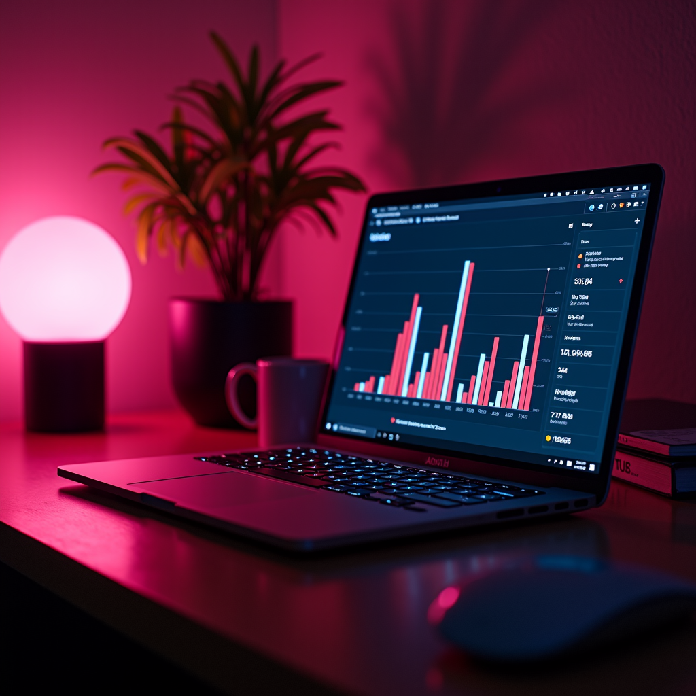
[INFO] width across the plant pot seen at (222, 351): 0.5 feet
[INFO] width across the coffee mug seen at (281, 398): 0.3 feet
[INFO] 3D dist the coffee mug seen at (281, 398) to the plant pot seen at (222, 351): 0.5 feet
